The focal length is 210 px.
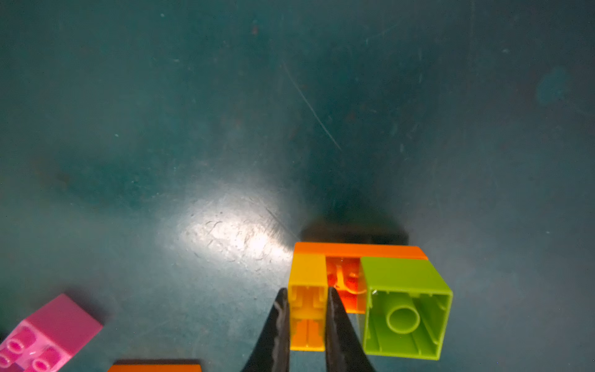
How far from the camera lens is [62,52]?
0.332 ft

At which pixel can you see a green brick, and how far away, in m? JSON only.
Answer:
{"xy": [403, 273], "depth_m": 0.085}

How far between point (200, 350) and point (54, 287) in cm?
10.0

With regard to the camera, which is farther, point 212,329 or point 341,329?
point 212,329

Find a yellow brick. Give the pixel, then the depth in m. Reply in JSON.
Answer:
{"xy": [306, 269], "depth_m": 0.085}

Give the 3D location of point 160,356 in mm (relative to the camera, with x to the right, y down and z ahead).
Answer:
(-98, 111, 142)

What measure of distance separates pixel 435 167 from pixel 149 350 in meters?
0.208

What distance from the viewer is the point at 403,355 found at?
3.28 inches

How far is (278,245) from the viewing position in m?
0.118

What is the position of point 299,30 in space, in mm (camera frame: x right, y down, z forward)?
(-2, -63, 93)

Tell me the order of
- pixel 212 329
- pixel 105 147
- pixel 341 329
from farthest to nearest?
1. pixel 212 329
2. pixel 105 147
3. pixel 341 329

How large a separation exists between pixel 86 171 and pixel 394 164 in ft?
0.542

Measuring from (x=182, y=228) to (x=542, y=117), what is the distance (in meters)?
0.188

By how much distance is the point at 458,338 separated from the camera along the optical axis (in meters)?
0.126

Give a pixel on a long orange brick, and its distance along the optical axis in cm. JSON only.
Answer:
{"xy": [358, 250], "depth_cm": 9.8}

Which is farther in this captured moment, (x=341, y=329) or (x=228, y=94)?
(x=228, y=94)

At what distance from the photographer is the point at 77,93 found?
0.105m

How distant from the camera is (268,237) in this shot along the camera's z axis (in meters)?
0.117

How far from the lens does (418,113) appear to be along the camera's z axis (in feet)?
0.323

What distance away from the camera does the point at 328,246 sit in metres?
0.101
